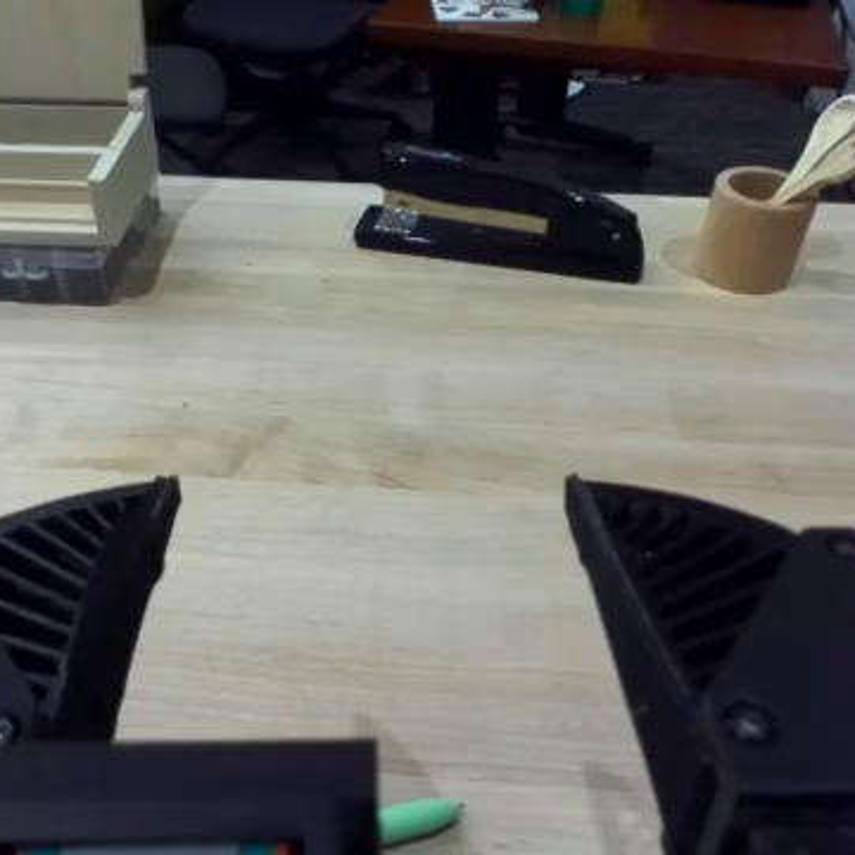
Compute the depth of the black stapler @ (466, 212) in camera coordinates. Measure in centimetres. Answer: Approx. 54.9 centimetres
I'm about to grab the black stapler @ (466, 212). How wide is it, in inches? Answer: Approx. 2.2 inches
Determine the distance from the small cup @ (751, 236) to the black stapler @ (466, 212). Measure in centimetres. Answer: Approx. 16.9 centimetres
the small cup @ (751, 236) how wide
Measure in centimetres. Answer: Approx. 5.6 centimetres
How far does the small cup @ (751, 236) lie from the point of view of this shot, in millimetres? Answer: Approx. 512 millimetres
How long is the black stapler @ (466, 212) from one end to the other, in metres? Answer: Approx. 0.158 metres
